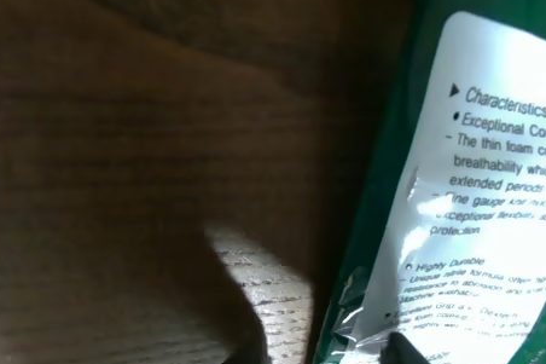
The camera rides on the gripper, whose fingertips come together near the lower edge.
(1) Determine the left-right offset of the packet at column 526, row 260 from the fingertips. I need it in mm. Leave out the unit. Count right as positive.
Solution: 56
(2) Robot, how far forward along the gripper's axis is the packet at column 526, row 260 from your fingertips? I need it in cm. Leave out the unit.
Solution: 1.8
